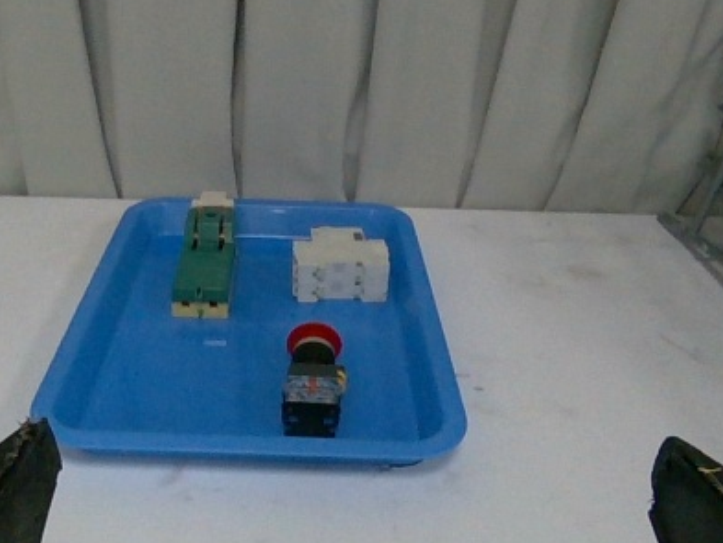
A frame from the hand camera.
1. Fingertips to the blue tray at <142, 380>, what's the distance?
The blue tray at <142, 380> is 16.9in away.
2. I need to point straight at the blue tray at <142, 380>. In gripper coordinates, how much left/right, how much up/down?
Move the gripper 4.0in to the left and 9.9in down.
